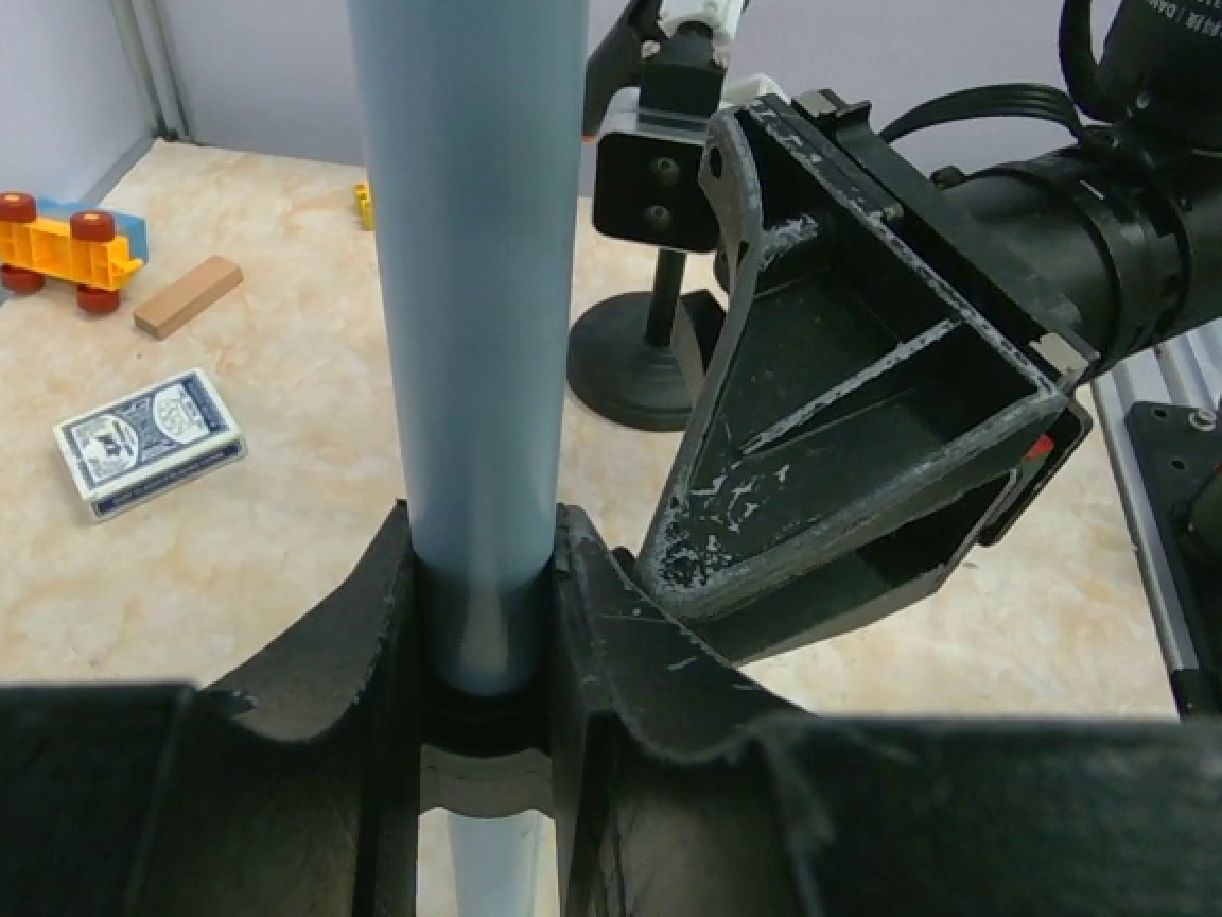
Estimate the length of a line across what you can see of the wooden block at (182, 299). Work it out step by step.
Real size: about 7.6 cm
Endpoints: (143, 327), (233, 264)
Size in pixels = sqrt((233 - 143)^2 + (327 - 264)^2) = 110 px
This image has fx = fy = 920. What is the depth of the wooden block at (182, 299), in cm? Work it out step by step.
Distance = focal length * real size / size in pixels = 920 * 7.6 / 110 = 63.6 cm
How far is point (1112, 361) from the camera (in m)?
0.21
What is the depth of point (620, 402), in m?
0.54
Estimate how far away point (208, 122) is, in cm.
81.9
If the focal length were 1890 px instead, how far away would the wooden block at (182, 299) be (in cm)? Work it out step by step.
Distance = focal length * real size / size in pixels = 1890 * 7.6 / 110 = 130.6 cm
